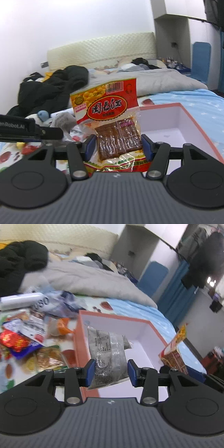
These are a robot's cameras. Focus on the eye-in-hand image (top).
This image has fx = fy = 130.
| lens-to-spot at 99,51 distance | 1.86 m |
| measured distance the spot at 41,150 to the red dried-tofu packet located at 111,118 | 0.09 m |
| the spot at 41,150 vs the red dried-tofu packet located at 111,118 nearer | the spot at 41,150 |
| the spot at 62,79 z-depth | 0.96 m |
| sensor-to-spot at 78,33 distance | 1.77 m |
